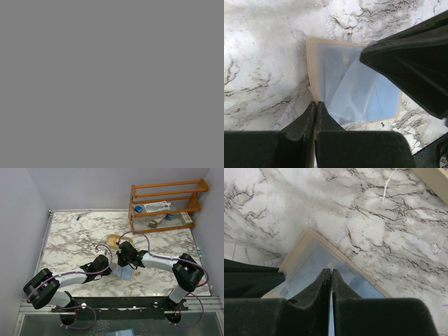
How far away from the viewer does the point at [308, 66] sit (millimetres)? In this image, the depth of the point at [308, 66] is roughly 154 mm.
How far away from the viewer does the card near [357, 94] sit (millimetres)? In this image, the depth of the card near [357, 94] is roughly 189 mm.
How far away from the viewer does the point at [397, 154] sit (millimetres)? In this image, the depth of the point at [397, 154] is roughly 31 mm.
How far away from the viewer does the point at [226, 32] sit (millimetres)? In this image, the depth of the point at [226, 32] is roughly 116 mm.
How far away from the viewer does the point at [313, 63] sit (millimetres)? In this image, the depth of the point at [313, 63] is roughly 155 mm.
How far away from the viewer does the point at [286, 44] sit (millimetres)? In this image, the depth of the point at [286, 44] is roughly 142 mm.
Of the point at [290, 95] and the point at [238, 19], is the latter farther from the camera? Return a boolean. False
